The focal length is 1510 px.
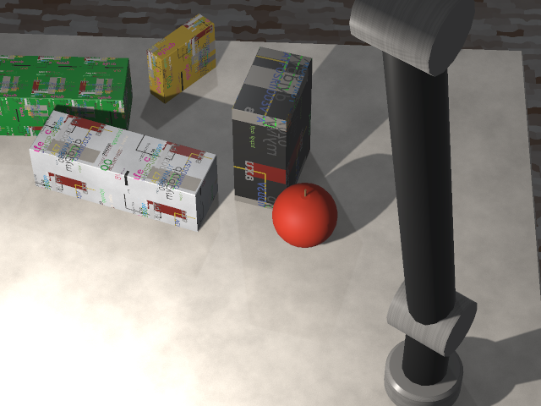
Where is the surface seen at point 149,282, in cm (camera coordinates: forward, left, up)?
(172.7, 13.9, -9.0)

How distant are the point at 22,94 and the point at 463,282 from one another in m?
0.573

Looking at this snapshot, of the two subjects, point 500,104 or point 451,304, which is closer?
point 451,304

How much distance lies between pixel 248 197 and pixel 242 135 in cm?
10.7

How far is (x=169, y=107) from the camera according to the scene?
6.239 ft

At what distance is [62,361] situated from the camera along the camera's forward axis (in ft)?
5.441

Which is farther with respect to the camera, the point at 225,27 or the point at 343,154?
the point at 225,27

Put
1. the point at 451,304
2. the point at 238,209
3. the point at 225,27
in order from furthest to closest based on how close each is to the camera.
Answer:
the point at 225,27, the point at 238,209, the point at 451,304

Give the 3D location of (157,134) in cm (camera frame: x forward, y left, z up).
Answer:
(187.3, 14.0, 8.5)

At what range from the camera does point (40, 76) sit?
6.040ft

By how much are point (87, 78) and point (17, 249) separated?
0.233 metres

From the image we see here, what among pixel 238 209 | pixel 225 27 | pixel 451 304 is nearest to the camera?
pixel 451 304

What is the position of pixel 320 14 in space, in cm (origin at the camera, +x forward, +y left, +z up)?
(308.2, -10.2, 38.3)

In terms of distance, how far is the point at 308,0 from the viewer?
310.9 cm

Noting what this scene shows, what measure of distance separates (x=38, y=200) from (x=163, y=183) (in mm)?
172

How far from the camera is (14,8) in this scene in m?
3.096

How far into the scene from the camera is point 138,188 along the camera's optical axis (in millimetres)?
1750

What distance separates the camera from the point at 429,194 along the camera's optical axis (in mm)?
1287

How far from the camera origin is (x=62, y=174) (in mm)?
1782

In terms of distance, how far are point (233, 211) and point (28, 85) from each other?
29.5cm

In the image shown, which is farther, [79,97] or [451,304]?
[79,97]

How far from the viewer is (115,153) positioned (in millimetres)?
1763

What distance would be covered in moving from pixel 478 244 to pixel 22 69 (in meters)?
0.592
